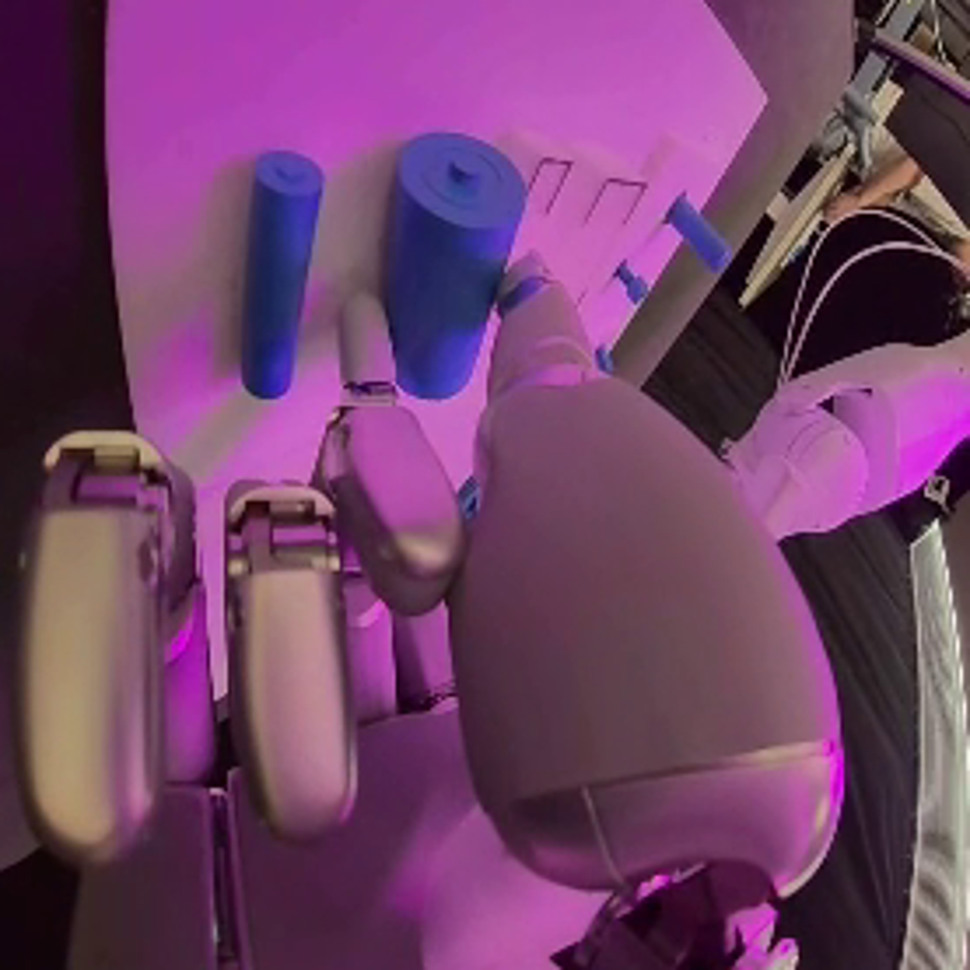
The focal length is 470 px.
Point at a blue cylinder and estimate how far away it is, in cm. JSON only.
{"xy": [285, 187], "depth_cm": 8.2}
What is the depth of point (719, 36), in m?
0.18
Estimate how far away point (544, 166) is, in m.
0.14
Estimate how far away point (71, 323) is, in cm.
7.7
